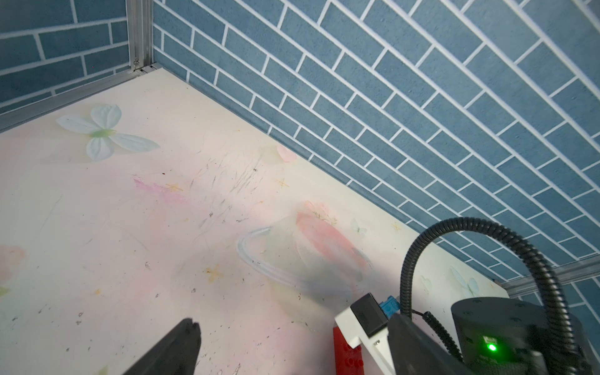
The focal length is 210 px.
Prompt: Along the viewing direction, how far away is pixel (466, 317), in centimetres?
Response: Looks like 16 centimetres.

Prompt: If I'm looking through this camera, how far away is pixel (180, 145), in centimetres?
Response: I'd say 36 centimetres.

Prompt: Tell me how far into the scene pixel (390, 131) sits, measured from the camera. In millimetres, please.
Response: Around 456 millimetres.

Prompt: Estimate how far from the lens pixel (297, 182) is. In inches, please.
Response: Pixel (297, 182) sits about 18 inches away.

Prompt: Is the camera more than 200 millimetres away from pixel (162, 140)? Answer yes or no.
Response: yes

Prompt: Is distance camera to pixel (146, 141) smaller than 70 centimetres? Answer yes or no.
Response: yes

